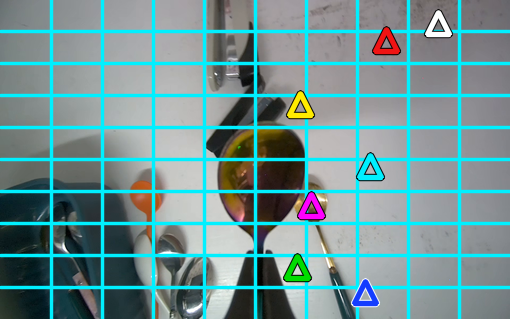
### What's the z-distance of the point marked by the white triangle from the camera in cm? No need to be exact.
Roughly 21 cm.

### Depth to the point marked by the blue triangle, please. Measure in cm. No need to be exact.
Roughly 21 cm.

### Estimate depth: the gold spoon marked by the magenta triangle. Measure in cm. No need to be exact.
Roughly 21 cm.

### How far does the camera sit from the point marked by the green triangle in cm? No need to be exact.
Roughly 22 cm.

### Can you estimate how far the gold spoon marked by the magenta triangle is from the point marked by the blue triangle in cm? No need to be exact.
Roughly 12 cm.

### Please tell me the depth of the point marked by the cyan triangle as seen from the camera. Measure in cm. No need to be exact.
Roughly 22 cm.

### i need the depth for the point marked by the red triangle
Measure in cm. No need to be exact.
Roughly 22 cm.

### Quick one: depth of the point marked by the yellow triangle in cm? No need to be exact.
Roughly 23 cm.

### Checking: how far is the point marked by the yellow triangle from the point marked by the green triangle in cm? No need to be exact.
Roughly 19 cm.

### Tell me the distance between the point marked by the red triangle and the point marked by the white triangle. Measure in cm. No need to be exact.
Roughly 6 cm.

